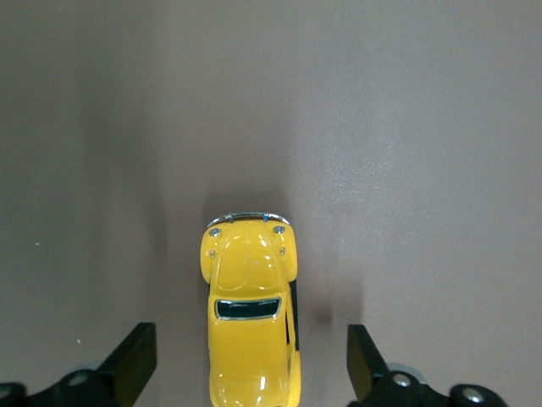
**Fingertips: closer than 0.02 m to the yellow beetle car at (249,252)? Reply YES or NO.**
NO

